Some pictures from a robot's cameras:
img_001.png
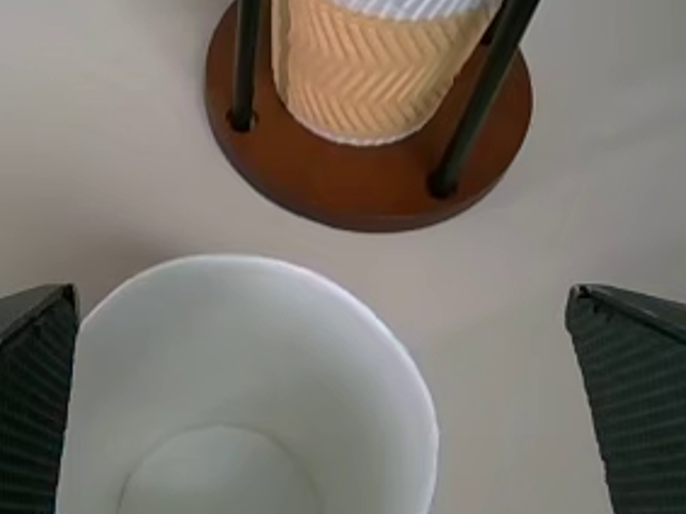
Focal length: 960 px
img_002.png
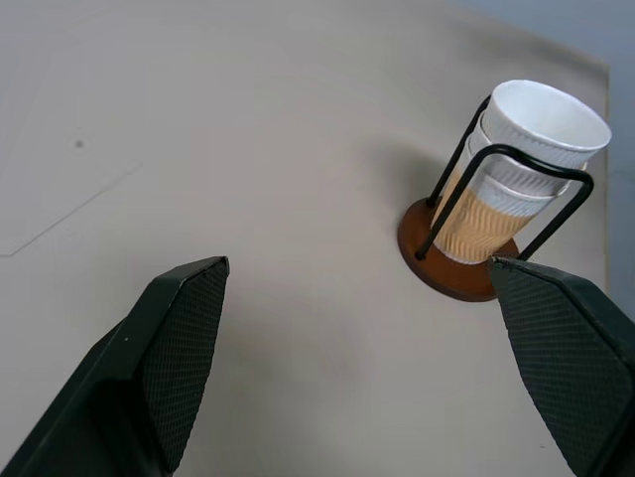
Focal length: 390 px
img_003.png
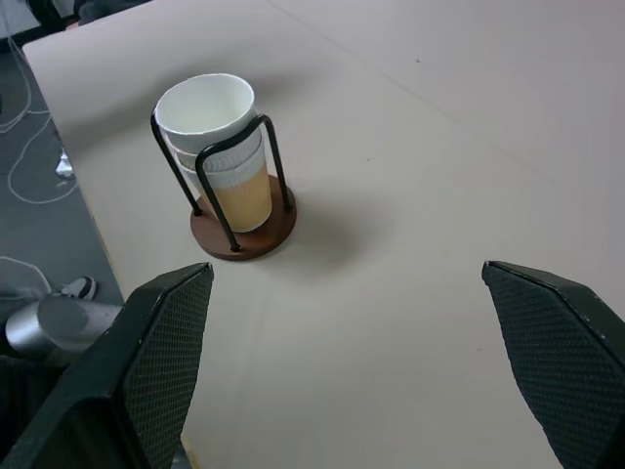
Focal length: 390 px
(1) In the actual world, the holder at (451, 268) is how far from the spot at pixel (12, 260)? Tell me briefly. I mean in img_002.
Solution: Looks like 32.5 cm.
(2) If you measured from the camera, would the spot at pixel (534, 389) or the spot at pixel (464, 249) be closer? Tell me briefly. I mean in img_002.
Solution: The spot at pixel (534, 389), it seems.
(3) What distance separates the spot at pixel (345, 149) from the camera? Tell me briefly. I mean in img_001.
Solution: Estimated at 29.8 cm.
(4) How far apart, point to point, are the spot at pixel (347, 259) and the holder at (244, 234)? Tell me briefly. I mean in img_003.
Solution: Around 9.5 cm, point to point.
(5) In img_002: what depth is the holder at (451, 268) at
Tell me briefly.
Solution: Close to 31.6 cm.
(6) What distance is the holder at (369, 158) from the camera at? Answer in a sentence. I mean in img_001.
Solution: It's about 29.8 cm away.
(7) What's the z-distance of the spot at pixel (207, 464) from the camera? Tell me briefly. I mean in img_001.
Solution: 25.5 cm, roughly.
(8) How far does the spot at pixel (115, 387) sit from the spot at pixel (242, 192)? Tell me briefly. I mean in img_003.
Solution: About 25.6 cm.
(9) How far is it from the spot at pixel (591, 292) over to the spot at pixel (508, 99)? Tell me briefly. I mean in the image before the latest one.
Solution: About 22.3 cm.
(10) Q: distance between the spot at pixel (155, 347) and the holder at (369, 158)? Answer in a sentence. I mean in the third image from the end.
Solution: It's about 11.4 cm.
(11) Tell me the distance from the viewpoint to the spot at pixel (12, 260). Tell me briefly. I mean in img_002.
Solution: Roughly 27.0 cm from the viewpoint.
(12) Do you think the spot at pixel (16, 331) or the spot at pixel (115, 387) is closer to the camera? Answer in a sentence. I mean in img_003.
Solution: That would be the spot at pixel (115, 387).
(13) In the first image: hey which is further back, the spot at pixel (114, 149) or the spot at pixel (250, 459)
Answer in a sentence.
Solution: The spot at pixel (114, 149) lies farther out.
